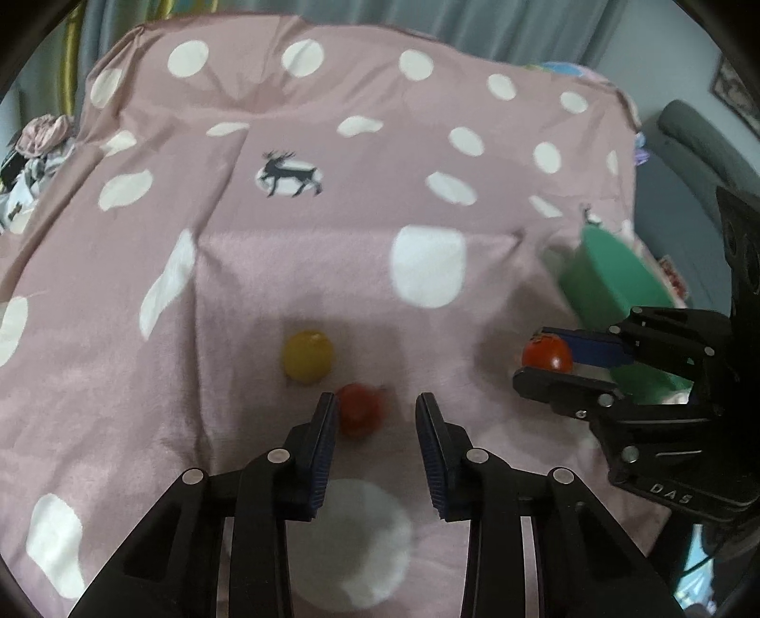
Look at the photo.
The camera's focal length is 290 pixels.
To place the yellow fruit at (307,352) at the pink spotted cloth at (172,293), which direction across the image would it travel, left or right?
Left.
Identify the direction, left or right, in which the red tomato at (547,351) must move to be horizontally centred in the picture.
Left.
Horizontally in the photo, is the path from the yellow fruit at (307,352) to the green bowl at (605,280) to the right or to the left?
Right.
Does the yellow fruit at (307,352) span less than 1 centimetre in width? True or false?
False.
